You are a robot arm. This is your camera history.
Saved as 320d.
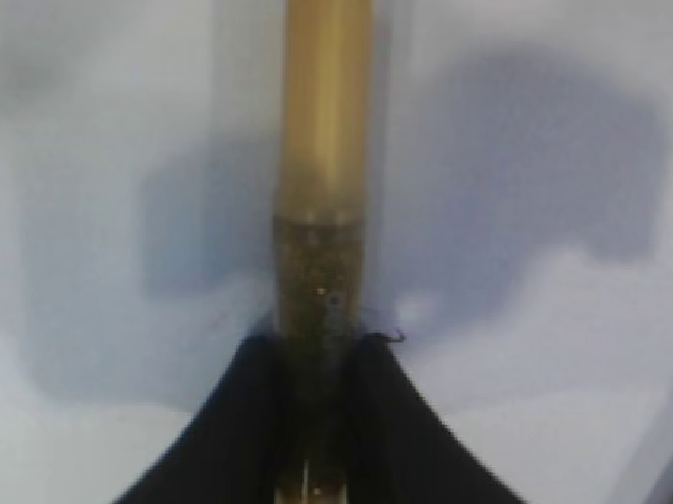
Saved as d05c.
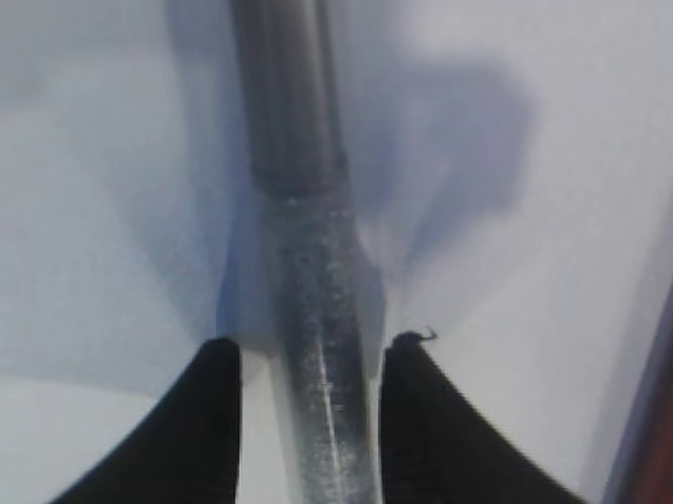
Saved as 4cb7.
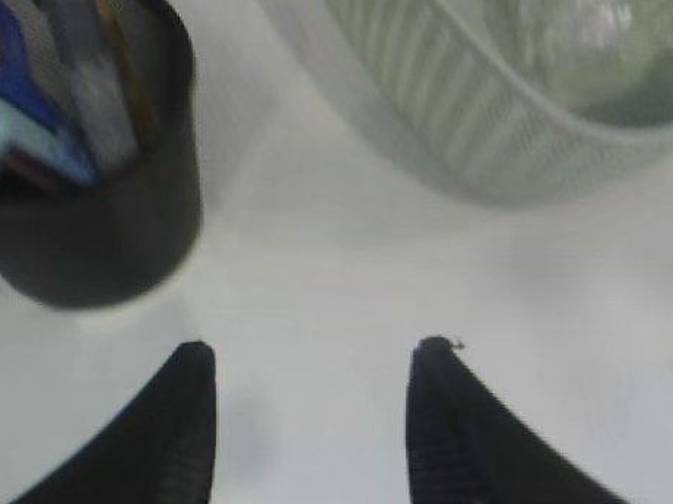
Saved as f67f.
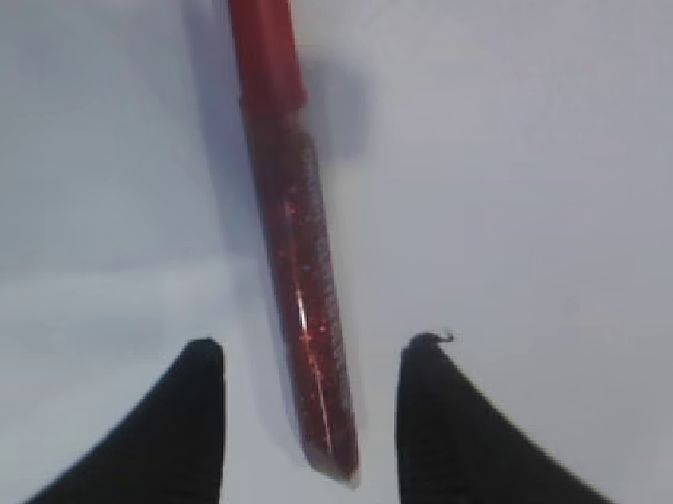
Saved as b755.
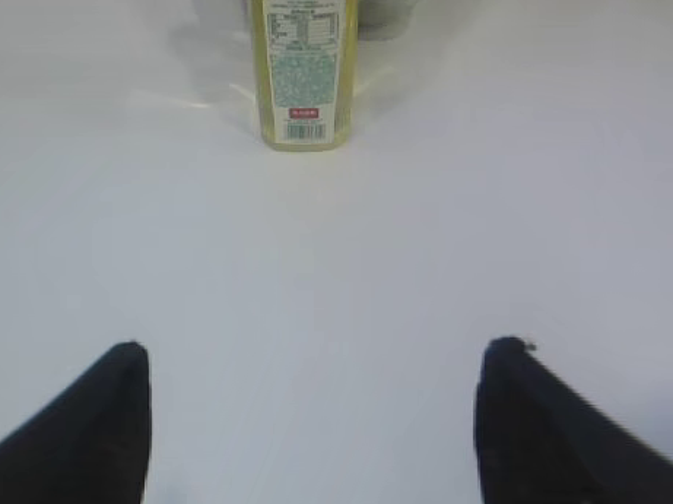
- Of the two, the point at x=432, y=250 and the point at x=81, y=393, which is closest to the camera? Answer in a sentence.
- It looks like the point at x=81, y=393 is nearer.
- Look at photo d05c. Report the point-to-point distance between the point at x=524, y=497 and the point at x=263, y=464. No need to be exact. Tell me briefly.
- 8 cm
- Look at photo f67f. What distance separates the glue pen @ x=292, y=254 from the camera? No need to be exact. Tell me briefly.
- Looks like 16 cm.
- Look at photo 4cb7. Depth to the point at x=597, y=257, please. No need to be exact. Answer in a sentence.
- It's about 29 cm away.
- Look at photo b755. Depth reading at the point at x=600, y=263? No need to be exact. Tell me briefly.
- Close to 42 cm.
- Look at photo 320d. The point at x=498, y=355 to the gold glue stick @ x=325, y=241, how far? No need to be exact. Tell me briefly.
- Around 4 cm, point to point.
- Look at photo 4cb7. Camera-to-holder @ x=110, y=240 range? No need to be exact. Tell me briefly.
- Approximately 19 cm.
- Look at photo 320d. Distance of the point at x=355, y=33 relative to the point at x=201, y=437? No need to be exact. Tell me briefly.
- Best guess: 6 cm.
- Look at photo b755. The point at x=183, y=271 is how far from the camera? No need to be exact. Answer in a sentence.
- Its depth is about 41 cm.
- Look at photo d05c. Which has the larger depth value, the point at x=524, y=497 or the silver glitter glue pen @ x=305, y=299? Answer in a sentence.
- The silver glitter glue pen @ x=305, y=299 is more distant.
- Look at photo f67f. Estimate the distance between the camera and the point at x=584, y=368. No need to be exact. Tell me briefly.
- Approximately 20 cm.
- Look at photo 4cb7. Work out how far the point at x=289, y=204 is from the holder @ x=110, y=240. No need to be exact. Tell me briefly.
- About 10 cm, straight-line.
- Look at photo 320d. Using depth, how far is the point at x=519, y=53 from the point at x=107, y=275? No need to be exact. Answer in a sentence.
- It comes to 7 cm.
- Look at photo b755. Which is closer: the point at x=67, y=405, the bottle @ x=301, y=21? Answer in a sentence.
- I'd say the point at x=67, y=405.
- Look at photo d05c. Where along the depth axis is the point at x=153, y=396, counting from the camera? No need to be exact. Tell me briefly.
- Roughly 13 cm.
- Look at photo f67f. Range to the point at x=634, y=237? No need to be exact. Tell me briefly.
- Around 19 cm.
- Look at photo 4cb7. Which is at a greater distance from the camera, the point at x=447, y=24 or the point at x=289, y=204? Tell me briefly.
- The point at x=289, y=204, I'd say.
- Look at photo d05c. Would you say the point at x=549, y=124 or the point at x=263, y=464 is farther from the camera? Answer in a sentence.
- It's the point at x=263, y=464.
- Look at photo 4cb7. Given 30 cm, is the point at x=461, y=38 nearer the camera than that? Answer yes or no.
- yes
